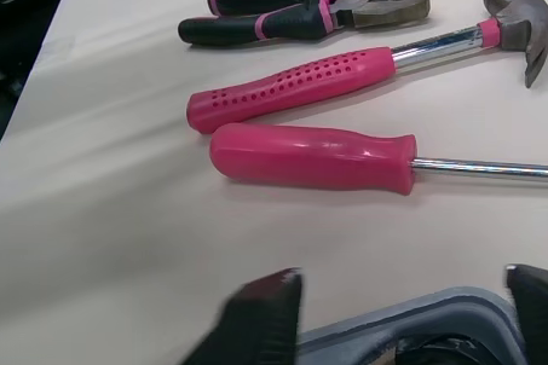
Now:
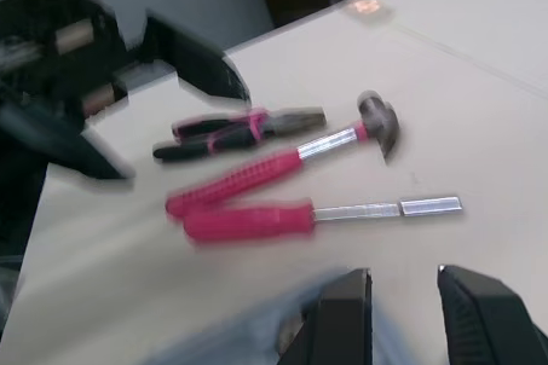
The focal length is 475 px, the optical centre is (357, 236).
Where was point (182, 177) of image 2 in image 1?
[215, 72]
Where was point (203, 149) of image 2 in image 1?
[249, 33]
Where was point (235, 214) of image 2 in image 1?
[291, 143]
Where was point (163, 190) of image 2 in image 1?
[188, 88]
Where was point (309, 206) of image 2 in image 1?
[411, 147]
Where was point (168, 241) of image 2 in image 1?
[187, 167]
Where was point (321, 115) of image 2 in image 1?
[425, 5]
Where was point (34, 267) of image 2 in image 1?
[4, 179]
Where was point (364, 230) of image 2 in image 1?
[499, 197]
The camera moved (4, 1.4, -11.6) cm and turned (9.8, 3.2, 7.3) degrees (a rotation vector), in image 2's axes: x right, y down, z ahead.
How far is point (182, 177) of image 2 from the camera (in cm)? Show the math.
Same point in image 1: (215, 72)
Lens distortion: small
Corrected for the turn = (215, 72) rotated by (-9.8, -3.2, -7.3) degrees = (178, 177)
Parallax in x = 178 - 182 = -4 px, too small to triangulate
Estimated depth ≈ 41.9 cm
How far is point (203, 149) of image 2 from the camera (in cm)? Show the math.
Same point in image 1: (249, 33)
Lens distortion: small
Corrected for the turn = (249, 33) rotated by (-9.8, -3.2, -7.3) degrees = (208, 137)
Parallax in y = 137 - 149 = -12 px
Pixels from centre = 137 - 236 = -99 px
Depth = (focal length · move down - pixels from centre · move ahead) / parallax = (475 · 1.4 - (-99) · (-11.6)) / (-12) = (665 - 1148.4) / (-12) = -483.4 / (-12) = 40.3 cm
